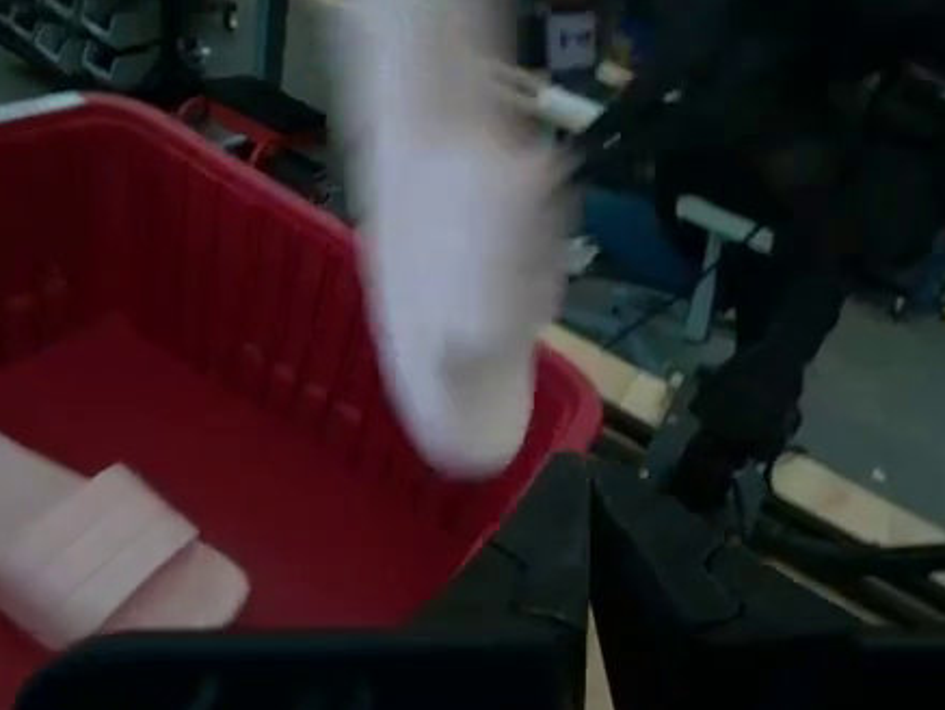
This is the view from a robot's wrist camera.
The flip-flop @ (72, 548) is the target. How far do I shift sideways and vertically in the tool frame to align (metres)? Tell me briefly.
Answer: You'd move 0.282 m to the left and 0.188 m down.
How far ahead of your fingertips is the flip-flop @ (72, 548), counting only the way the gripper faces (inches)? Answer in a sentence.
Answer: In the gripper's forward direction, the gap from the tips to the flip-flop @ (72, 548) measures 10.2 in.
